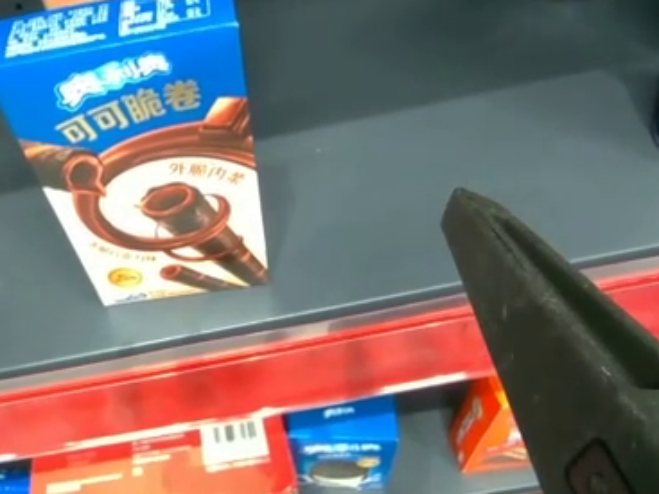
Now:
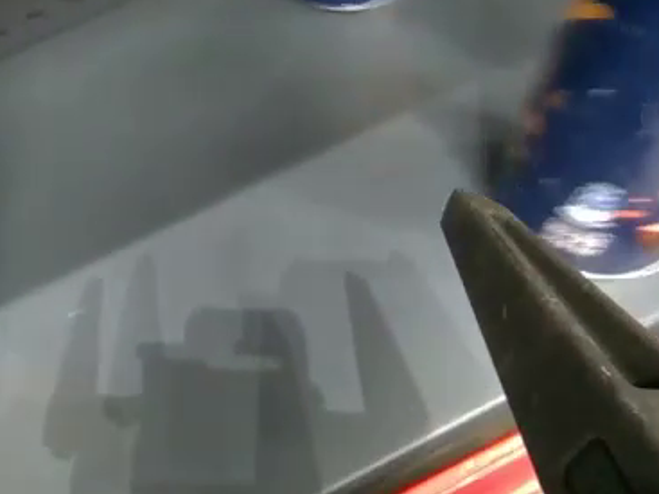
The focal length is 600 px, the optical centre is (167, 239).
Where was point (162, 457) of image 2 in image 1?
[378, 237]
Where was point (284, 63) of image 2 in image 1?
[505, 27]
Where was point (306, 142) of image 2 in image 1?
[515, 77]
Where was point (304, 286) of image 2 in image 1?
[500, 161]
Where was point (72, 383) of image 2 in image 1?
[315, 189]
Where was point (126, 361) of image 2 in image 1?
[357, 183]
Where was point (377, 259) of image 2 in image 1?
[562, 153]
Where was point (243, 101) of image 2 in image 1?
[467, 46]
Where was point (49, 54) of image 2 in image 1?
out of view
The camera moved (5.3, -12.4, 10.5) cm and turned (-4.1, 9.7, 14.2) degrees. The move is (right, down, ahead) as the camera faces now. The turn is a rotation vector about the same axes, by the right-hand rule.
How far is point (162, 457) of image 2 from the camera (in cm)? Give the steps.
In image 1: (378, 237)
Lens distortion: small
With the camera's turn undone = (378, 237) rotated by (4.1, -9.7, -14.2) degrees = (259, 158)
Shift in y = 158 - 457 = -299 px
Pixels from centre = 158 - 239 = -81 px
Depth = (focal length * move down - pixels from centre * move ahead) / shift = (600 * (-12.4) - (-81) * 10.5) / (-299) = (-7440 - (-850.5)) / (-299) = -6589.5 / (-299) = 22.0 cm
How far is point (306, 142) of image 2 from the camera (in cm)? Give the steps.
In image 1: (515, 77)
Lens distortion: small
With the camera's turn undone = (515, 77) rotated by (4.1, -9.7, -14.2) degrees = (347, -21)
Shift in y = -21 - 142 = -163 px
Pixels from centre = -21 - 239 = -260 px
Depth = (focal length * move down - pixels from centre * move ahead) / shift = (600 * (-12.4) - (-260) * 10.5) / (-163) = (-7440 - (-2730)) / (-163) = -4710 / (-163) = 28.9 cm
